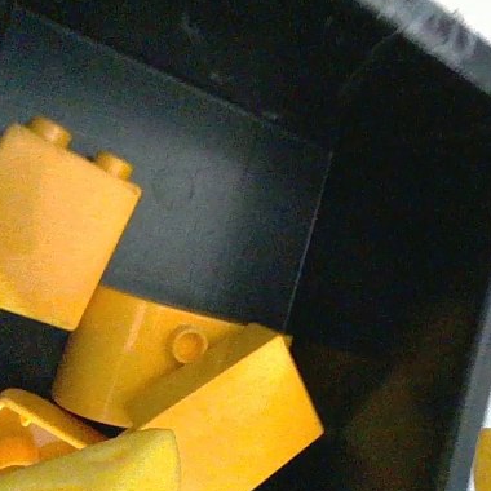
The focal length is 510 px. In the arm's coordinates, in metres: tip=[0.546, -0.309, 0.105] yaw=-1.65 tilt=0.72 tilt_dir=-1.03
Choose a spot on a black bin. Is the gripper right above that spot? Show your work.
Black bin: pixel (337, 151)
Going straight down, the gripper lands at: (244, 405)
Offset right in the image ≈ 0.051 m
Offset up in the image ≈ 0.067 m
Image right, in the arm's axes = (cos(yaw), sin(yaw)) = (cos(-1.65), sin(-1.65)) = (-0.079, -0.997)
Image up, in the arm's axes = (-sin(yaw), cos(yaw)) = (0.997, -0.079)
Move = offset right × image right + offset up × image up = 0.051 × (-0.079, -0.997) + 0.067 × (0.997, -0.079) = (0.063, -0.056) m
Goal = tip + move = (0.546, -0.309) + (0.063, -0.056) = (0.609, -0.365) m
Length of the move = √(0.063² + (-0.056)²) = 0.084 m
Lined up (within 0.02 m)? 0.084 ≥ 0.02, so no
